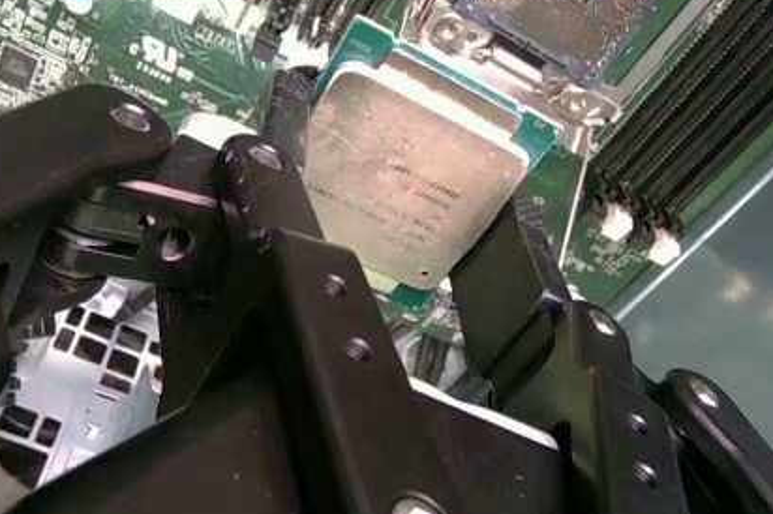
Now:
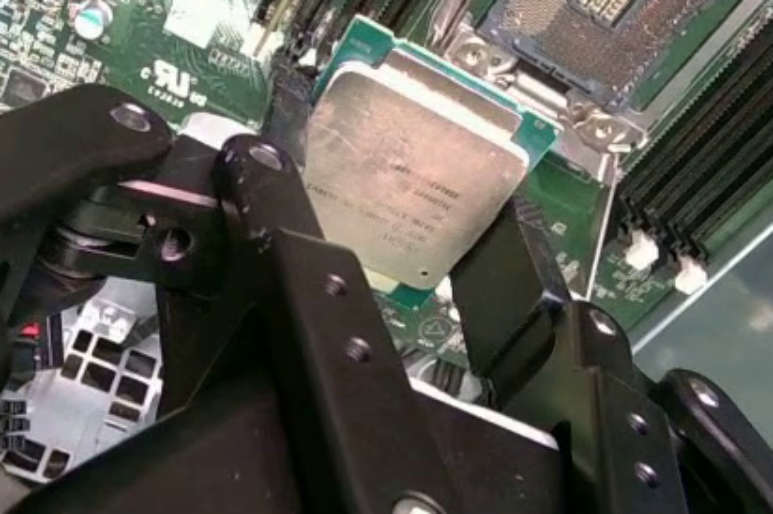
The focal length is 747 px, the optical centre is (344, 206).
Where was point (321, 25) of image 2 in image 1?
[303, 1]
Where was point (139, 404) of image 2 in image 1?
[130, 376]
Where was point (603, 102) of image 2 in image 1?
[577, 76]
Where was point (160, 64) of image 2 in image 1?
[148, 40]
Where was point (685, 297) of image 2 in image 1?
[661, 269]
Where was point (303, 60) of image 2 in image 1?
[285, 35]
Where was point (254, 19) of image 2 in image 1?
out of view
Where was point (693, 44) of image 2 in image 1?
[663, 19]
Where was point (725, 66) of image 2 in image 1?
[695, 41]
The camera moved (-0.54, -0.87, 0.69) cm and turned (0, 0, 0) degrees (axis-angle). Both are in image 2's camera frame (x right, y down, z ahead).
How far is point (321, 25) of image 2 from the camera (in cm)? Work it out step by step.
In image 1: (303, 1)
Lens distortion: small
With the camera's turn undone = (303, 1) rotated by (0, 0, 0) degrees = (303, 1)
Parallax in y = 1 − 25 = -24 px
Pixels from centre = 1 − 206 = -205 px
Depth = (focal length × move down − pixels from centre × move ahead) / parallax = (747 × (-0.87) − (-205) × 0.69) / (-24) = (-649.89 − (-141.45)) / (-24) = -508.44 / (-24) = 21.2 cm
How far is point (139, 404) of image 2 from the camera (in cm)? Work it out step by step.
In image 1: (130, 376)
Lens distortion: small
With the camera's turn undone = (130, 376) rotated by (0, 0, 0) degrees = (130, 376)
Parallax in y = 376 − 404 = -28 px
Pixels from centre = 376 − 206 = 170 px
Depth = (focal length × move down − pixels from centre × move ahead) / parallax = (747 × (-0.87) − 170 × 0.69) / (-28) = (-649.89 − 117.3) / (-28) = -767.19 / (-28) = 27.4 cm
